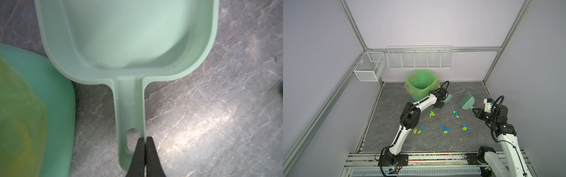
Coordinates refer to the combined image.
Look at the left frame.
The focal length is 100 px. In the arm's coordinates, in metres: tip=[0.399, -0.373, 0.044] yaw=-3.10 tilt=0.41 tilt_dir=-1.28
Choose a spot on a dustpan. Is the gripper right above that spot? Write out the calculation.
Dustpan: at (138, 38)
Where the gripper would land: (144, 129)
Gap right in the picture ≈ -0.006 m
Gap up in the picture ≈ 0.099 m
Picture right, in the arm's axes = (cos(yaw), sin(yaw)) = (cos(-3.10), sin(-3.10)) = (-0.999, -0.042)
Picture up, in the arm's axes = (-sin(yaw), cos(yaw)) = (0.042, -0.999)
Move = gap right × picture right + gap up × picture up = -0.006 × (-0.999, -0.042) + 0.099 × (0.042, -0.999) = (0.010, -0.099) m
New position = tip + move = (0.399, -0.373) + (0.010, -0.099) = (0.409, -0.472) m
Distance to move = √(0.010² + (-0.099)²) = 0.100 m
Lined up (within 0.02 m)? 0.100 ≥ 0.02, so no
